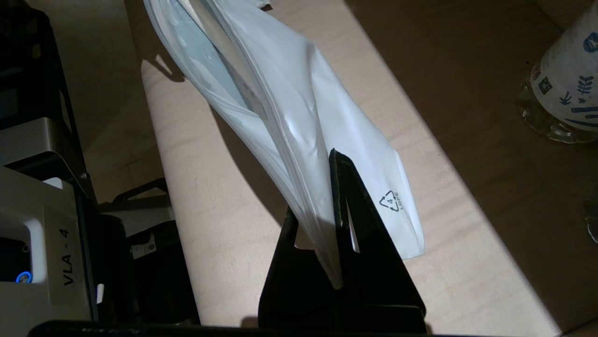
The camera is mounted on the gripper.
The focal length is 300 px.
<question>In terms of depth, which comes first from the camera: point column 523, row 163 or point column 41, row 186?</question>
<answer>point column 523, row 163</answer>
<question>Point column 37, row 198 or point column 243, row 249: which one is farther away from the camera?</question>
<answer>point column 37, row 198</answer>
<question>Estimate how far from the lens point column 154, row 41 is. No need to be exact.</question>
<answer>0.29 m</answer>
